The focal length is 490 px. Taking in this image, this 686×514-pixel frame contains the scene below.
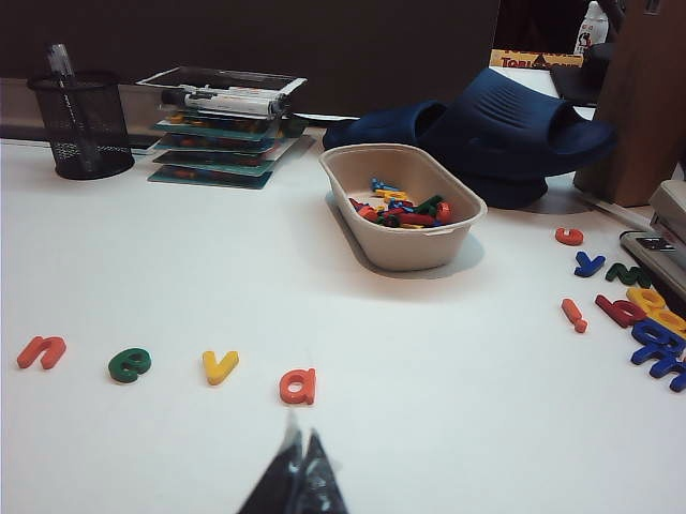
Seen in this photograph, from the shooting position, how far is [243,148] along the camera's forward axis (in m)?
0.56

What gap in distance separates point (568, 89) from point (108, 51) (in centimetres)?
77.2

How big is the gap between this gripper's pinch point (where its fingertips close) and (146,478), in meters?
0.19

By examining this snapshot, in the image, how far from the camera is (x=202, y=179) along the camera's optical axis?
55.4 centimetres

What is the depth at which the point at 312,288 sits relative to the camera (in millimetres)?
383

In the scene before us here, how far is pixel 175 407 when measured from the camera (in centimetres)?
28.0

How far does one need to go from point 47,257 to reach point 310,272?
0.22 metres

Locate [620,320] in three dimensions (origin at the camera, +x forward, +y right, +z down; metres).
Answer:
(0.354, 0.196, 0.047)

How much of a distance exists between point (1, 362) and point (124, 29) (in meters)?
0.53

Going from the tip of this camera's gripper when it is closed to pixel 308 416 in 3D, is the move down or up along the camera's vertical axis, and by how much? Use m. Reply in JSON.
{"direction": "down", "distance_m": 0.054}

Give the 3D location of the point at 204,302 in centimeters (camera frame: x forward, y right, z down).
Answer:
(36.4, -10.8, 3.5)

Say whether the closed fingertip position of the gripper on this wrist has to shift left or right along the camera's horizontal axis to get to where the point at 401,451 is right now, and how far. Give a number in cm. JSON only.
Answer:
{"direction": "right", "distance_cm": 3.7}

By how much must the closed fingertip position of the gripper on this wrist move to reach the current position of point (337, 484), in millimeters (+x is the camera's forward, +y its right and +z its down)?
(146, 3, 76)

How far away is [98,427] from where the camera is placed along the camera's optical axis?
26.6cm

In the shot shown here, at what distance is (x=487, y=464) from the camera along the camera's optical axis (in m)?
0.25

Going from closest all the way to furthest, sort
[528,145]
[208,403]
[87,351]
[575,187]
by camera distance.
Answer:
[208,403] < [87,351] < [528,145] < [575,187]

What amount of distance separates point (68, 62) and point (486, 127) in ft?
1.53

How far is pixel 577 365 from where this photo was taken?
0.32 metres

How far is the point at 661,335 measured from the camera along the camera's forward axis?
338 mm

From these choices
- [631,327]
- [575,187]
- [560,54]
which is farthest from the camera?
[560,54]

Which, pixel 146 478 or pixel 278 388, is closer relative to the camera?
pixel 146 478

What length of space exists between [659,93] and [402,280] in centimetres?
30.7

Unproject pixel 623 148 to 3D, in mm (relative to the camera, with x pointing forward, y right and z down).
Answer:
(492, 275, -108)

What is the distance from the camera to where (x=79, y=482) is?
0.783ft

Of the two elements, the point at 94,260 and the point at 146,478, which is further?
the point at 94,260

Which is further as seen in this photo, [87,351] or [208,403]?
[87,351]

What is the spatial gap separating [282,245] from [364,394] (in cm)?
18.4
